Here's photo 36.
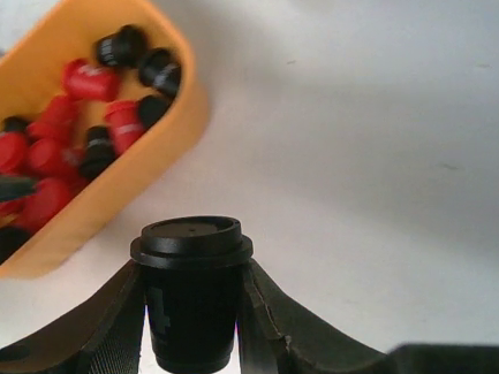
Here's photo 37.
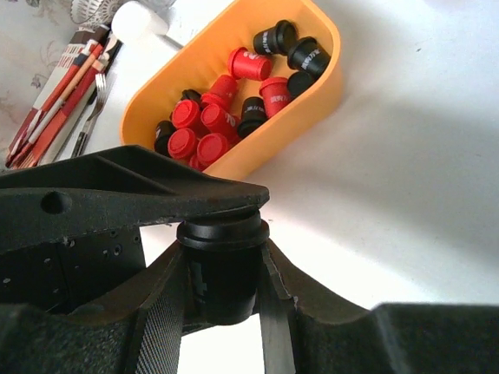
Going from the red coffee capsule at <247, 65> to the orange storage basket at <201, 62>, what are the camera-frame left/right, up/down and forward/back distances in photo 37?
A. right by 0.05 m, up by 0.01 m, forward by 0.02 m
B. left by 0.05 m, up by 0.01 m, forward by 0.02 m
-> B. left by 0.05 m, up by 0.01 m, forward by 0.02 m
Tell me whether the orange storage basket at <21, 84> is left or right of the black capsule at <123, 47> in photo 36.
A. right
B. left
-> B. left
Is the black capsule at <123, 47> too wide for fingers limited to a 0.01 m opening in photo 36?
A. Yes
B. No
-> A. Yes
